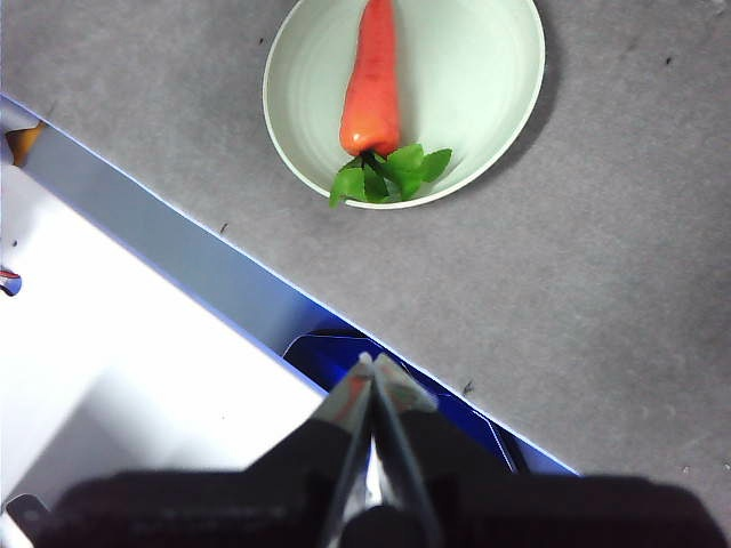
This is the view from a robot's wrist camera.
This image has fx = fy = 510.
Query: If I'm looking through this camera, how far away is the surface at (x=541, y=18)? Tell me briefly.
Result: Depth: 366mm.
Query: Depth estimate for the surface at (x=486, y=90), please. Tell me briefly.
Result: 363mm or so.
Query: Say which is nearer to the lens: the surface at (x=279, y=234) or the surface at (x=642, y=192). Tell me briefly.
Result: Should be the surface at (x=642, y=192).
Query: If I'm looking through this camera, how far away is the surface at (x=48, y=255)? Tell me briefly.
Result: It's 442mm away.
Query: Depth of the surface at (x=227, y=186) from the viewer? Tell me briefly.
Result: Approximately 409mm.
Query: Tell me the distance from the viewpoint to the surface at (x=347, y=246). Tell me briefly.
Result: I'd estimate 374mm.
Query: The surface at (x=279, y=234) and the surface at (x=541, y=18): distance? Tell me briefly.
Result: About 244mm apart.
